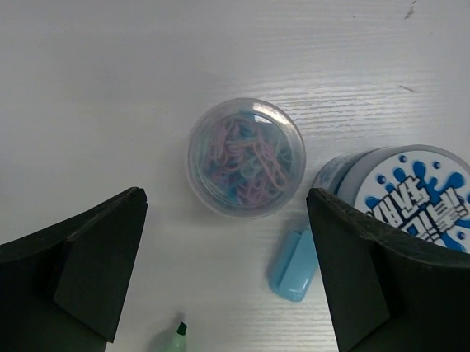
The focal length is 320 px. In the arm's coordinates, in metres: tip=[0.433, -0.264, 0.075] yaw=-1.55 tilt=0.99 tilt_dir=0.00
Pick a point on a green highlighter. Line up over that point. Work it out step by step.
Green highlighter: pixel (180, 339)
Spot straight below the gripper: (225, 193)
Gap right in the image ≈ -0.030 m
Gap up in the image ≈ -0.090 m
Image right, in the arm's axes = (cos(yaw), sin(yaw)) = (cos(-1.55), sin(-1.55)) = (0.021, -1.000)
Image up, in the arm's axes = (-sin(yaw), cos(yaw)) = (1.000, 0.021)
Move = gap right × image right + gap up × image up = -0.030 × (0.021, -1.000) + (-0.090) × (1.000, 0.021) = (-0.091, 0.028) m
New position = tip + move = (0.433, -0.264) + (-0.091, 0.028) = (0.342, -0.236) m
Length of the move = √((-0.091)² + 0.028²) = 0.095 m
Lined up before the move (within 0.02 m)? 0.095 ≥ 0.02, so no
